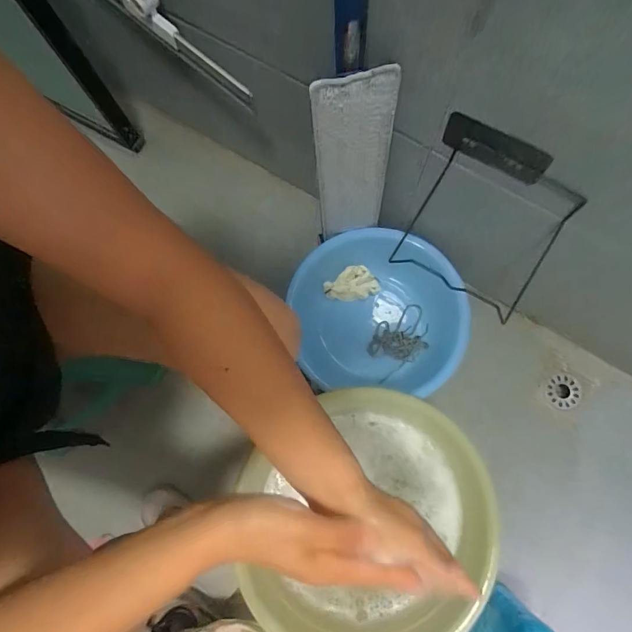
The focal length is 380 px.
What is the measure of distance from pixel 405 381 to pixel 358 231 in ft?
0.981

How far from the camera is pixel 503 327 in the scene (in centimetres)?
76.8

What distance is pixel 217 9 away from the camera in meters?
0.629

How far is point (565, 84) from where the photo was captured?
398 millimetres

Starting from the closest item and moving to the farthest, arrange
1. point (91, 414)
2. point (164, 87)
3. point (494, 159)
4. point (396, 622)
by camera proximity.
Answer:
point (494, 159), point (396, 622), point (91, 414), point (164, 87)

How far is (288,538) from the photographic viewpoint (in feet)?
0.806

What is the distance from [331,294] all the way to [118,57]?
2.087 ft

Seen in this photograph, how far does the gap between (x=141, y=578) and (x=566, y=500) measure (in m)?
0.771

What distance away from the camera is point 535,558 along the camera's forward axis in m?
0.677

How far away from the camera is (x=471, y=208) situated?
594 mm

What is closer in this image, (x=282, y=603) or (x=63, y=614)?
(x=63, y=614)

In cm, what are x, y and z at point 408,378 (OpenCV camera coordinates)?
(18.0, 12.2, 71.6)

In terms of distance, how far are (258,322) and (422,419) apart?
41.7cm

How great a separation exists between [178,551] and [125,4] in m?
0.721

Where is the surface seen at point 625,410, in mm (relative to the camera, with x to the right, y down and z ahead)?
(605, 186, 709)

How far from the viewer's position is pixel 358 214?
0.685 m

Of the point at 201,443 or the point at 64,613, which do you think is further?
the point at 201,443

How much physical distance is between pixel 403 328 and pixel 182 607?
25.21 inches

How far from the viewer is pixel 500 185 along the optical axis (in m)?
0.533

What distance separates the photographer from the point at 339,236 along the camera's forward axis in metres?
0.728

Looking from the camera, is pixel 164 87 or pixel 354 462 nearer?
pixel 354 462

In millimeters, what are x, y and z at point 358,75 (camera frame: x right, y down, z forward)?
(49, -266, 446)

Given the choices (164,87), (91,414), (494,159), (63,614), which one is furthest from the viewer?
(164,87)
